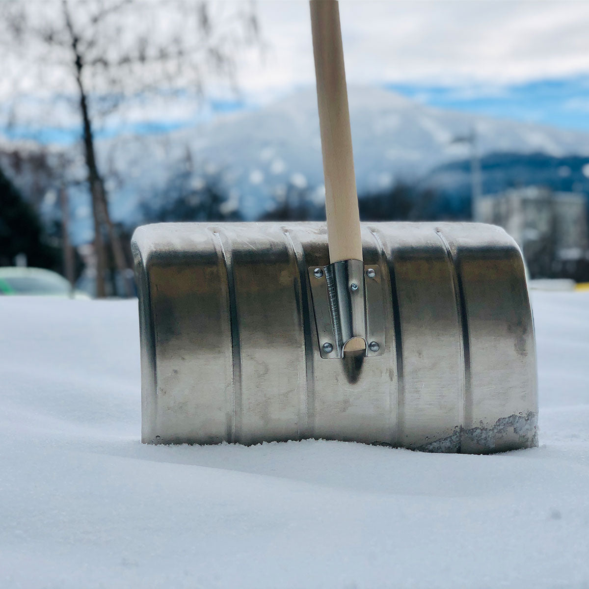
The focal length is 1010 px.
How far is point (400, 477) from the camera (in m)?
1.167
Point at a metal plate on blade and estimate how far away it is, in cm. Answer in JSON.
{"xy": [369, 307], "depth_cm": 124.4}
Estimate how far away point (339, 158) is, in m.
1.216
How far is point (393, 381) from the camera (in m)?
1.255
